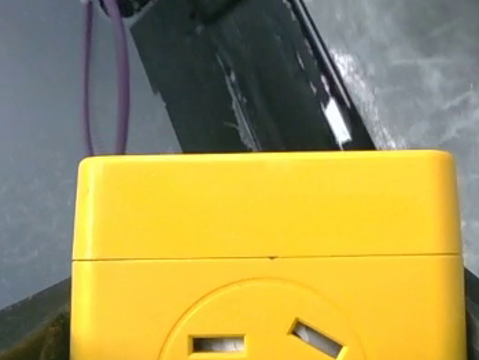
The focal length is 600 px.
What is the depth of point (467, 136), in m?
0.319
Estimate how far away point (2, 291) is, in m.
0.518
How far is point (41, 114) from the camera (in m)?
0.516
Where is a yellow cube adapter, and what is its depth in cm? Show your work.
Position in the image: (271, 356)
Endpoints: (72, 327), (464, 327)
Span in the image = 464 - 72 = 392 px
Physical span ~ 5.8 cm
Distance from the camera = focal length * physical span / span in the image = 600 * 5.8 / 392 = 8.9 cm
